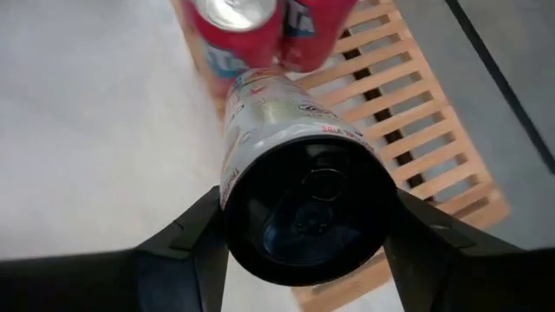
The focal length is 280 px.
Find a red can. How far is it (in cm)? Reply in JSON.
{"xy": [238, 24], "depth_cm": 19.0}
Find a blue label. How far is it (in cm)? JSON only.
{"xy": [299, 22], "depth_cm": 23.2}
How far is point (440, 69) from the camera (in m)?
1.50
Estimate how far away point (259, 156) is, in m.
0.08
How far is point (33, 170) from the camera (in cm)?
43.3
